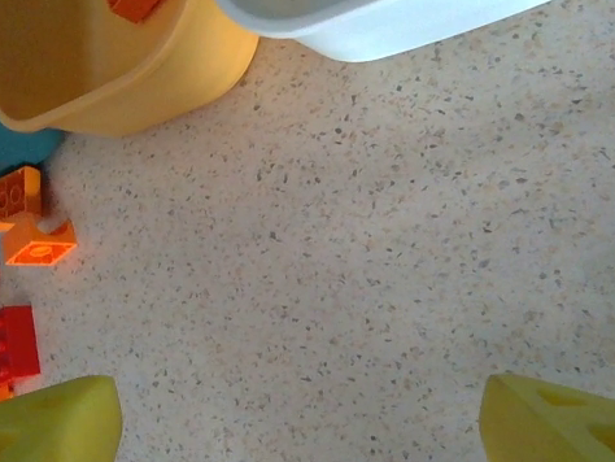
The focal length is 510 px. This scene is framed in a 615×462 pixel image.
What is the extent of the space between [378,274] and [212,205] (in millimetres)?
101

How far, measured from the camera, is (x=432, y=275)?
0.206m

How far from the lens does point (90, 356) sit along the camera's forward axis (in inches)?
12.21

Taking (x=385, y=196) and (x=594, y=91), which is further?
(x=385, y=196)

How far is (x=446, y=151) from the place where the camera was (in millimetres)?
207

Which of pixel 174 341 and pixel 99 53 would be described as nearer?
pixel 174 341

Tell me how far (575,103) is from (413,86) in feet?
0.207

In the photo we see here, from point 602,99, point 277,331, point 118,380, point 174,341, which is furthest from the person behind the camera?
point 118,380

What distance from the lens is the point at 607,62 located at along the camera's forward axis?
7.09 inches

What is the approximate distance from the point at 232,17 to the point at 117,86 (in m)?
0.066

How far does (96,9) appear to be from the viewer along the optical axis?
33.0 cm

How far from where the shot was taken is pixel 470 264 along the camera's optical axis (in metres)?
0.199

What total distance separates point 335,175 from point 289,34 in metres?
0.075

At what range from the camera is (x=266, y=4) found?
0.690ft

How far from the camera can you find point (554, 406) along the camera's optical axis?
77 mm

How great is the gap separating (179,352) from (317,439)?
3.55 inches

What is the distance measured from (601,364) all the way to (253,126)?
0.595 feet

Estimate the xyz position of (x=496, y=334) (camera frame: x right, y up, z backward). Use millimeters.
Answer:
(70, -38, -192)

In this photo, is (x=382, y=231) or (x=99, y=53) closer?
(x=382, y=231)

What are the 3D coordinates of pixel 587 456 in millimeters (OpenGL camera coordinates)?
(35, -28, -65)

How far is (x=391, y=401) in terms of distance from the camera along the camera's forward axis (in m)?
0.211

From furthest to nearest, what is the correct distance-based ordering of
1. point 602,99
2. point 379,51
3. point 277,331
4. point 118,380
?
1. point 118,380
2. point 277,331
3. point 379,51
4. point 602,99

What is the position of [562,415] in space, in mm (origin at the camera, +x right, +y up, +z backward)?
(36, -26, -74)
